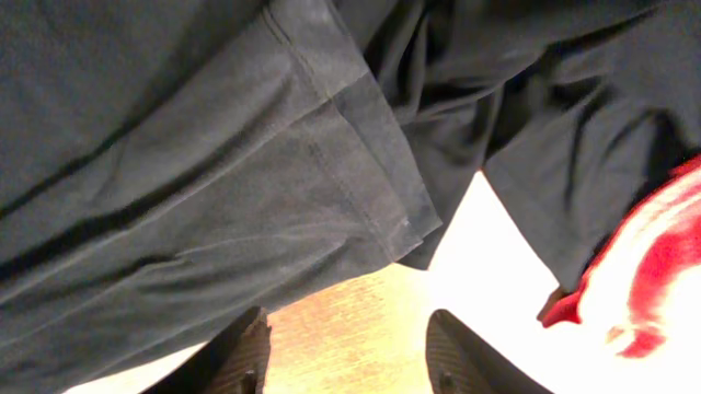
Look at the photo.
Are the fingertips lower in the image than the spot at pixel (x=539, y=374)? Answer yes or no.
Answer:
no
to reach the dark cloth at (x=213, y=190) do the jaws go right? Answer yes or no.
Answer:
no
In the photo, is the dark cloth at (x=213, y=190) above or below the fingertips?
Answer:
above
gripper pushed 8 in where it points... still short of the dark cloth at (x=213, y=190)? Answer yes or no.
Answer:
no
